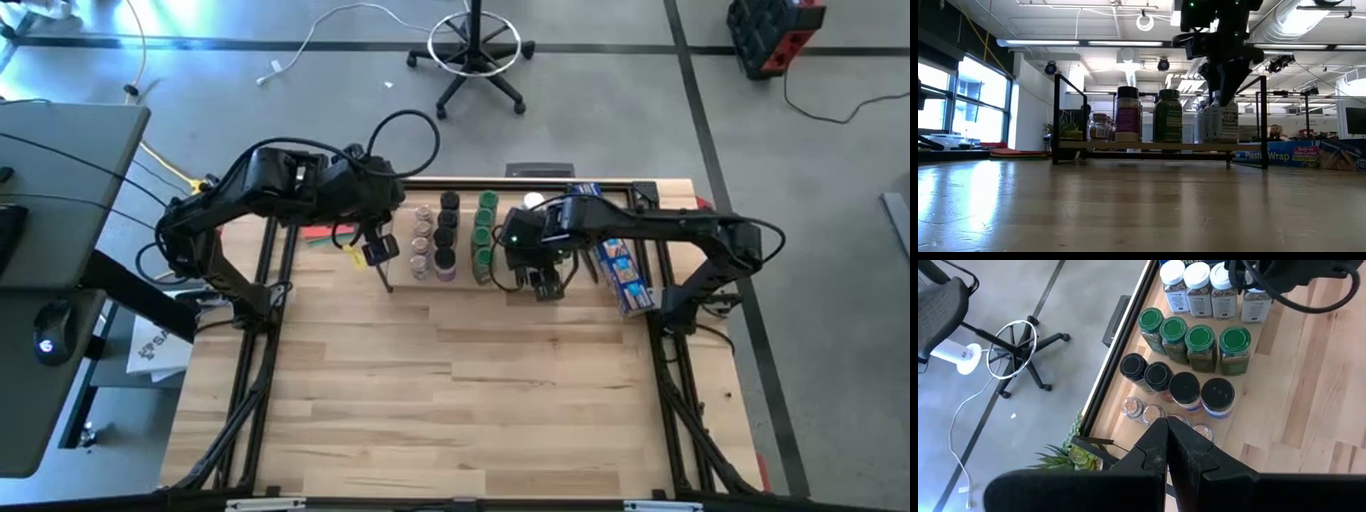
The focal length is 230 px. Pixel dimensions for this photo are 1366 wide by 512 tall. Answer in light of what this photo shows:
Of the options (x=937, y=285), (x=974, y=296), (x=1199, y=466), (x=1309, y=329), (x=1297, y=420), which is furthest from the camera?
(x=974, y=296)

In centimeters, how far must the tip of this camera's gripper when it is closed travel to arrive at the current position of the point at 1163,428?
2.1

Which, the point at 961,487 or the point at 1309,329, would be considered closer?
the point at 1309,329

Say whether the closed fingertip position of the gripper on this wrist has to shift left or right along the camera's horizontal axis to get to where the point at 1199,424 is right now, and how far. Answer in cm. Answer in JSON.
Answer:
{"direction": "right", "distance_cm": 8.0}

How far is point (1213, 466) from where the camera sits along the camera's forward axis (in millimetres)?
61

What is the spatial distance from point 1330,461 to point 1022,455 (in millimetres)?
1691

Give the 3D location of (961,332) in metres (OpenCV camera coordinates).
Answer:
(-1.811, -0.560, 2.235)

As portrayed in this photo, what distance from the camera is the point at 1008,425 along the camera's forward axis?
1672 mm

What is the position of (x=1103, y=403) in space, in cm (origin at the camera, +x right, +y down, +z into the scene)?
(-9.6, 3.7, 54.5)

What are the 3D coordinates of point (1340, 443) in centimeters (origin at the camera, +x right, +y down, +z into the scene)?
(32.5, 9.2, 37.0)

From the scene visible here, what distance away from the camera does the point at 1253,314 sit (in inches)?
15.97

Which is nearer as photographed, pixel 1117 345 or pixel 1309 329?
pixel 1309 329

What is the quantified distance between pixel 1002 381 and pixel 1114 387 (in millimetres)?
1515

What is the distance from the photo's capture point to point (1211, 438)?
346 millimetres

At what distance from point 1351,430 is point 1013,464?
1.784m

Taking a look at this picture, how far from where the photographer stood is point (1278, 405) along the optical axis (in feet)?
1.367

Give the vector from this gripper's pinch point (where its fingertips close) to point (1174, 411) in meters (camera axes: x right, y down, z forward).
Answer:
(0.049, 0.025, 0.324)

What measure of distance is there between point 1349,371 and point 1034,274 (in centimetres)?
242.0

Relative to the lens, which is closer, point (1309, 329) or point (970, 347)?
point (1309, 329)

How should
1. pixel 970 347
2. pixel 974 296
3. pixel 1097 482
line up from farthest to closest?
pixel 974 296, pixel 970 347, pixel 1097 482

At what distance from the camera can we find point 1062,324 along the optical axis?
5.853ft

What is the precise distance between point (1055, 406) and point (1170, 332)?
1395 mm

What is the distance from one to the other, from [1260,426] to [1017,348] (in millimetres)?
1682

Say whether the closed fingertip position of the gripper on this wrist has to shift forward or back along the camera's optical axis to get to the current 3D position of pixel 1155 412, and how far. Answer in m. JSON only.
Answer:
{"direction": "forward", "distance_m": 0.274}

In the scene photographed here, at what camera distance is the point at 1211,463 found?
62mm

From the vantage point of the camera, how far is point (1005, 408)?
1.731 m

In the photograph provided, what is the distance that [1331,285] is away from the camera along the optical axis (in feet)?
1.463
